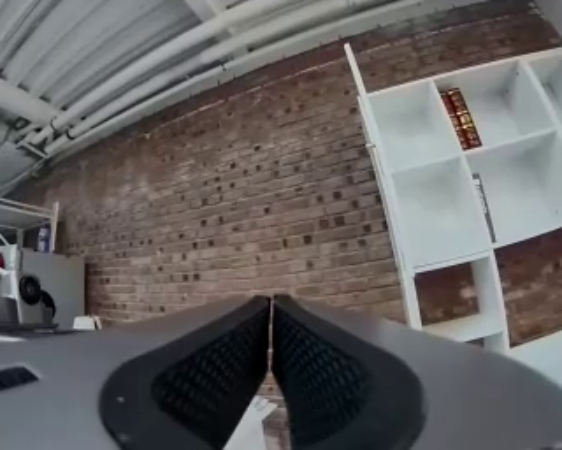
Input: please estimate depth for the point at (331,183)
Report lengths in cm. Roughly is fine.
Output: 126 cm.
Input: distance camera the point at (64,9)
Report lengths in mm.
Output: 1065 mm.
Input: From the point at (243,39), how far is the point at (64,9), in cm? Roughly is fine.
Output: 129 cm.
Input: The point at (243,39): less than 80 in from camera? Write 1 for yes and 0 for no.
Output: 1
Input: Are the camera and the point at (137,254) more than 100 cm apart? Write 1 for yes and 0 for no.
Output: 1
